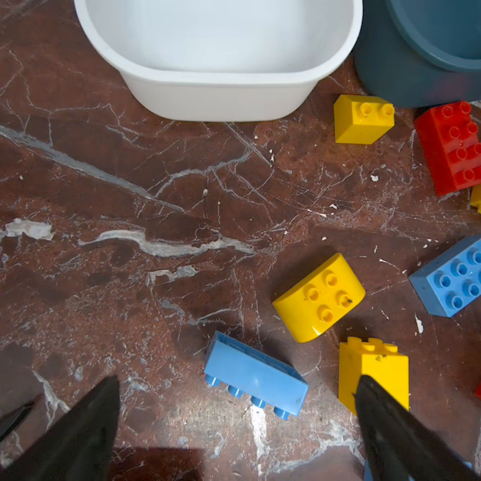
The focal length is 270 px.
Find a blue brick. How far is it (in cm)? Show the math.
Pixel: (253, 381)
Opposite edges: (206, 354), (304, 400)
Apparent span = √((304 − 206)² + (400 − 354)²) = 108 px
Physical span ≈ 6.6 cm
Depth = focal length × physical span / apparent span = 270 × 6.6 / 108 = 16.5 cm
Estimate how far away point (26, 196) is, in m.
0.194
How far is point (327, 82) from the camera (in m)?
0.226
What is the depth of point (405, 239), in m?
0.218
